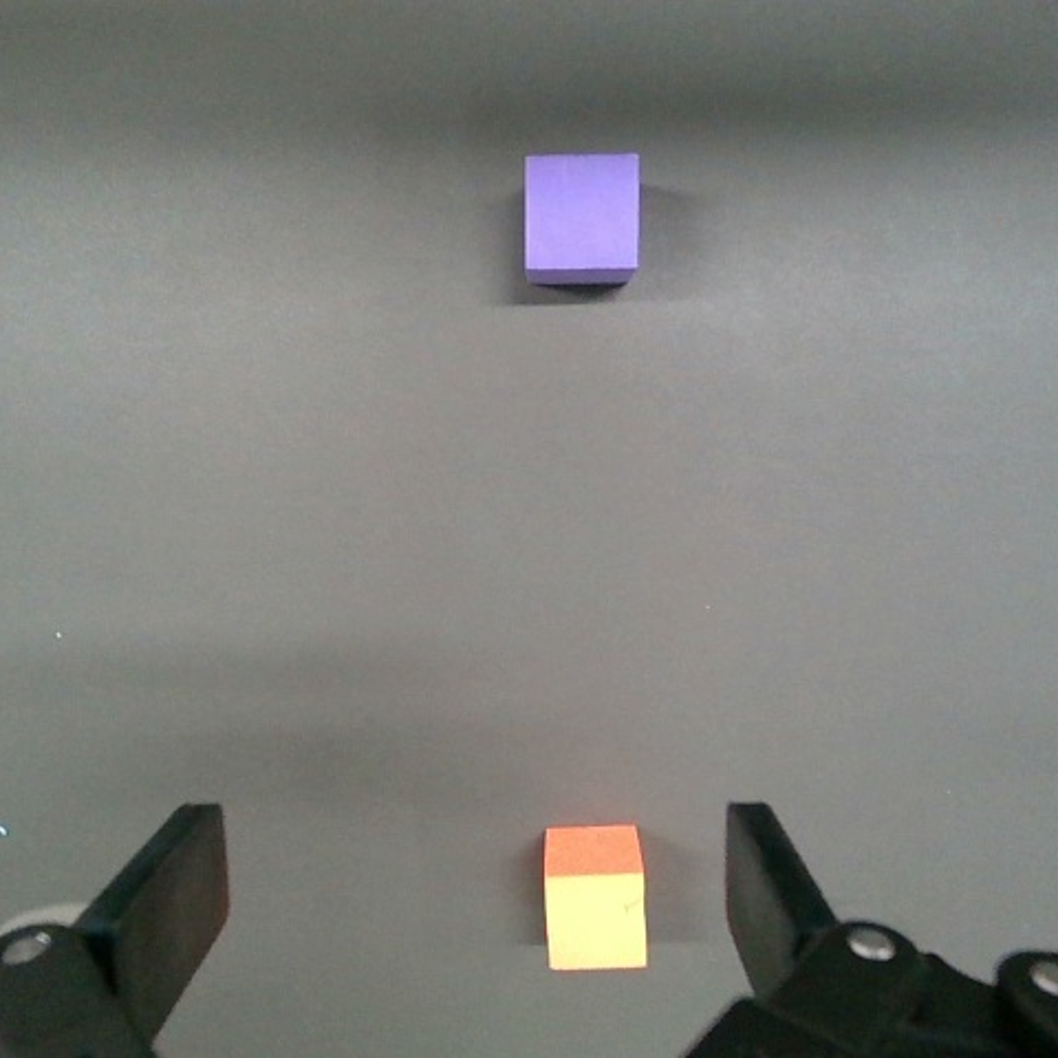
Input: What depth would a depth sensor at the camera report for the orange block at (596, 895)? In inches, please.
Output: 20.1 inches
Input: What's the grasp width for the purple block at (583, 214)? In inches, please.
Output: 2.5 inches
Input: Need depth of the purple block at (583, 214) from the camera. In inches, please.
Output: 18.0 inches
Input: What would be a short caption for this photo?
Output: Gripper over two colored blocks
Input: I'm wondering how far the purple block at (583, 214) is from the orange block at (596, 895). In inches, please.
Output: 15.5 inches
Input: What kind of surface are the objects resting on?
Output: They are resting on a plain, flat gray surface.
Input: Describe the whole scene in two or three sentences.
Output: Two small blocks sit far apart on a plain gray surface: a purple one near the top and one with orange and yellow faces near the bottom. The black fingers of a gripper reach in from the lower left and lower right, on either side of the orange and yellow block.
